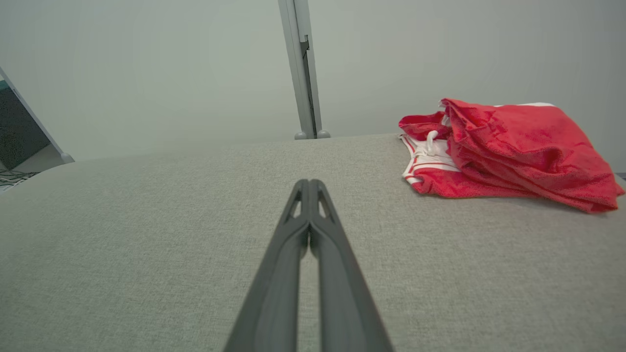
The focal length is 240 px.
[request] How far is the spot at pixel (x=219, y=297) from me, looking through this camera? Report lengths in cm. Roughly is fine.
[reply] 20
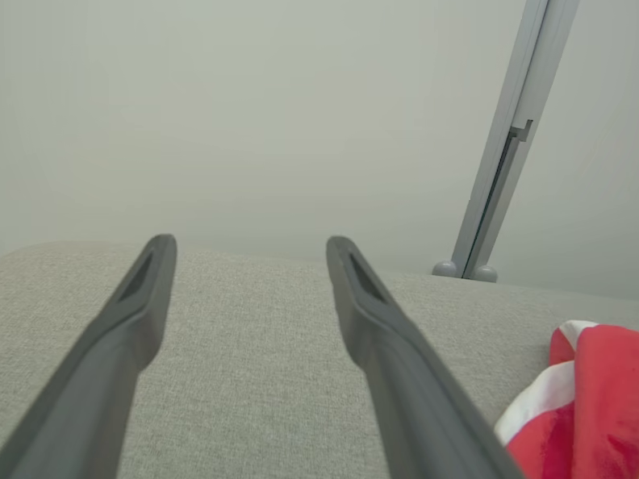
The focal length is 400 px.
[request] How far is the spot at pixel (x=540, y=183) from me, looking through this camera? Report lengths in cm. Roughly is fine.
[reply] 71
